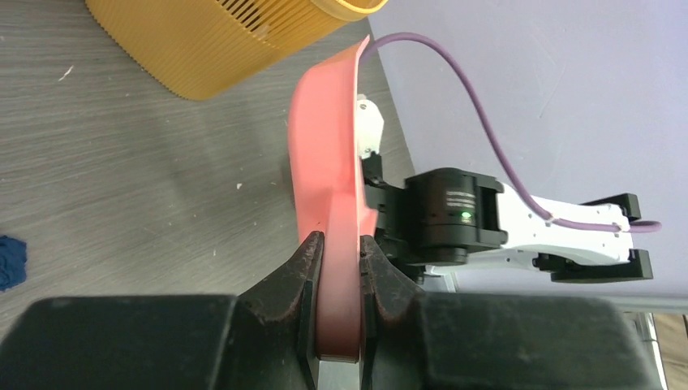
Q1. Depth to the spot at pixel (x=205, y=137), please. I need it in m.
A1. Around 0.502 m.

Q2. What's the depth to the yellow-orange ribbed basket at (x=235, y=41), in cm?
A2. Estimated at 35.9 cm.

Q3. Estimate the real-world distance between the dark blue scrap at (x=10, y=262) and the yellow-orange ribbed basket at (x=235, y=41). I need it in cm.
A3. I get 30.1 cm.

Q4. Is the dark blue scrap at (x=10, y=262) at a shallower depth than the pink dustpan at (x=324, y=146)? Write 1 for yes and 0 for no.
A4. 0

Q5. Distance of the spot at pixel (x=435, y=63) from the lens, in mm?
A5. Its depth is about 829 mm.

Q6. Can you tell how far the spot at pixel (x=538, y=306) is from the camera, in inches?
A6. Roughly 1.3 in from the viewpoint.

